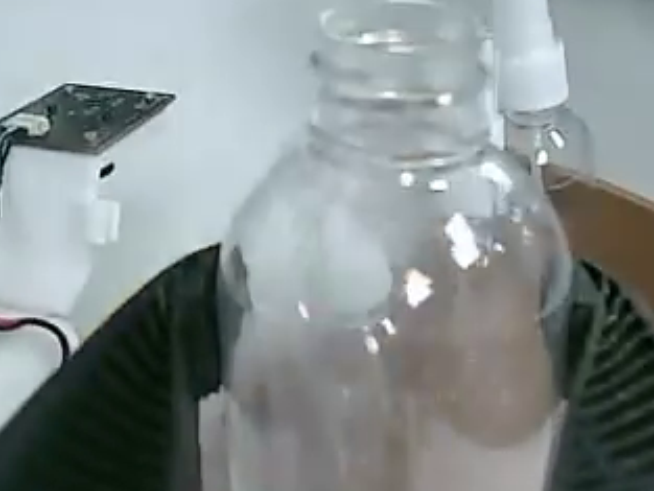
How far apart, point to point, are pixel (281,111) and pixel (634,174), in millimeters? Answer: 177 mm
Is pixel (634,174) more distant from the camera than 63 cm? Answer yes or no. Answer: no
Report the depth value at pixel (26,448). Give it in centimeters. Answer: 9.6 cm
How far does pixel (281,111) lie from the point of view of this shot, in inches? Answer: 18.8 in
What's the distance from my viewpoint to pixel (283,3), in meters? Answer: 0.552 m
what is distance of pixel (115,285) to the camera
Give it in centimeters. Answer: 40.5 cm
